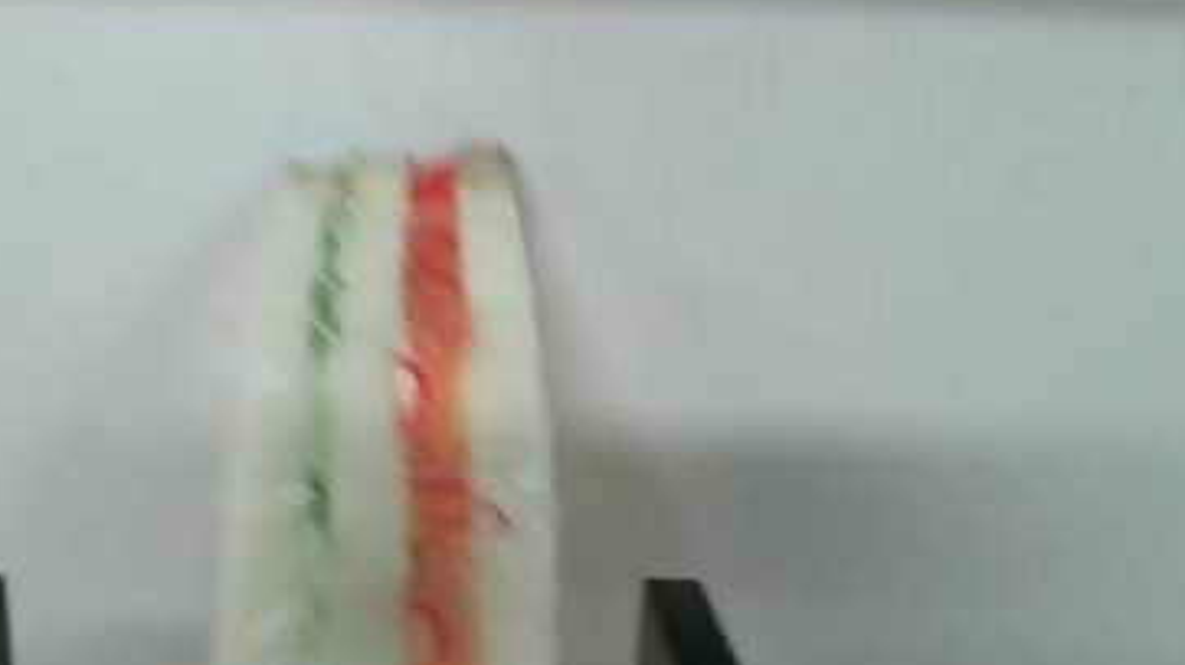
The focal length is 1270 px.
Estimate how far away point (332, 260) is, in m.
0.234
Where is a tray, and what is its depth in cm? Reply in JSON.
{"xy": [944, 319], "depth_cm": 25.7}
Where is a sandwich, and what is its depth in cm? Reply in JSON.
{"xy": [391, 551], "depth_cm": 20.8}
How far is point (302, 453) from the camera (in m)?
0.215
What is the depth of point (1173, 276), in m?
0.257
